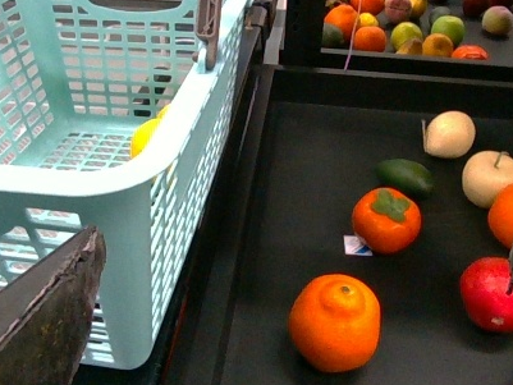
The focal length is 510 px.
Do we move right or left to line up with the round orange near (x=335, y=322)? right
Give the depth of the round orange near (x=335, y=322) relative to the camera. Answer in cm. 48.1
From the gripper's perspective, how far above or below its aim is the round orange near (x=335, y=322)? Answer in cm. 32.1 down
